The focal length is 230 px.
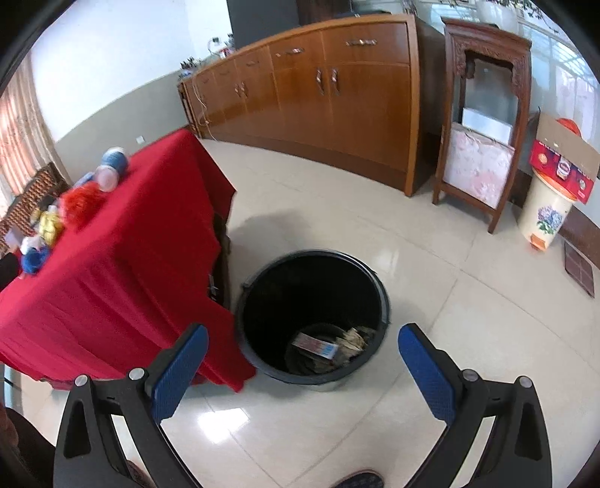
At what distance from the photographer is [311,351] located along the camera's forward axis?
18.35 inches

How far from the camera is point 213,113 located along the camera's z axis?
164.3 centimetres

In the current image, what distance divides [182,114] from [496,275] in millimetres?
3309

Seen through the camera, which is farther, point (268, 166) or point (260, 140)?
point (260, 140)

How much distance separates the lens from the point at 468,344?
1.500ft

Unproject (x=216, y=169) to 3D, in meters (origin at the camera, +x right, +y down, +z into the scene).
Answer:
(-0.271, -0.286, 0.659)

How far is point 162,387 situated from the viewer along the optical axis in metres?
0.060

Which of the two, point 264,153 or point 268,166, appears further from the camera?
point 264,153

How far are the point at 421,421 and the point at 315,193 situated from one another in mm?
932

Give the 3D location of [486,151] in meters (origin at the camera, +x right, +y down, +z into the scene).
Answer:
(0.648, -0.378, 0.548)

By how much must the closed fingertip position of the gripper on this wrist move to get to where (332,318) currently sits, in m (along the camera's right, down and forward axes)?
(0.073, 0.108, 0.414)

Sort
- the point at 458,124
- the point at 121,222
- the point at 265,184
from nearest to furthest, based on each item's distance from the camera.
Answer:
the point at 121,222 < the point at 458,124 < the point at 265,184

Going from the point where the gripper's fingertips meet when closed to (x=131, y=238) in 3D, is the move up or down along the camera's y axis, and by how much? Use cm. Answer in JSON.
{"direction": "up", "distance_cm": 6.0}

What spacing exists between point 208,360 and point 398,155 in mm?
940

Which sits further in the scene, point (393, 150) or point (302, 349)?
point (393, 150)

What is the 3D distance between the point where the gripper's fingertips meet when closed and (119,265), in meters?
0.223

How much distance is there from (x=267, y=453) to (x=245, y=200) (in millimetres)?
999

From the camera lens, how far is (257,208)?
98.5 centimetres

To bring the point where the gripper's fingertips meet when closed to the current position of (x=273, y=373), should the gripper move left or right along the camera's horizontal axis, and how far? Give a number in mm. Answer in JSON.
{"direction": "left", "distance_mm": 39}

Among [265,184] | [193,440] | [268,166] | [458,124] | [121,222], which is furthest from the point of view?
[268,166]

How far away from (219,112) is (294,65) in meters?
1.024

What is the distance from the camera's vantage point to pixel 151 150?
0.450m

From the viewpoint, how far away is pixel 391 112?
0.701 meters

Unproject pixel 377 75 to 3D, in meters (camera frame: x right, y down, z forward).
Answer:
(0.280, -0.688, 0.622)

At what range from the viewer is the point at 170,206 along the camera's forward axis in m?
0.331

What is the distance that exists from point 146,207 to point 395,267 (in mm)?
652

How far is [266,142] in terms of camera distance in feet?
4.645
